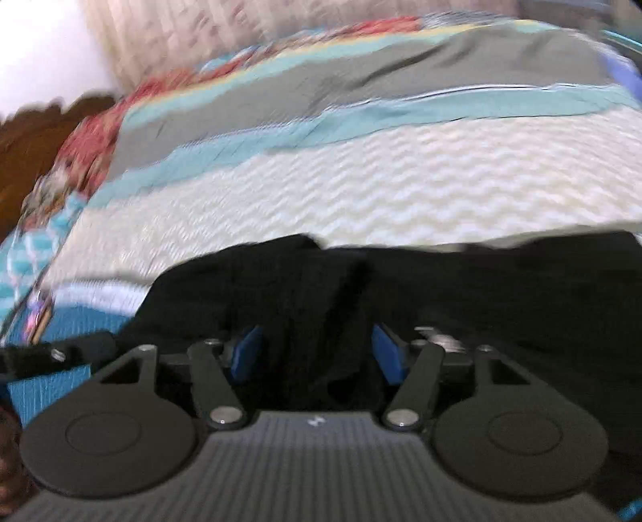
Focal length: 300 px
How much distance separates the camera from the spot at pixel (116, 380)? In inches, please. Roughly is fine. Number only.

3

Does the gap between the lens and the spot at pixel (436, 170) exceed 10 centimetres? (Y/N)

Y

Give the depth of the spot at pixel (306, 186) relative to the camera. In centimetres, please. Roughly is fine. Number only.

35

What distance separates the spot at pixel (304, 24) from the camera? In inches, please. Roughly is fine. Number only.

34

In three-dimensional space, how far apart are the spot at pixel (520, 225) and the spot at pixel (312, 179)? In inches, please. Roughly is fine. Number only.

9

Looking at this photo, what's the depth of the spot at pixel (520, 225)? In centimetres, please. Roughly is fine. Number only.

20

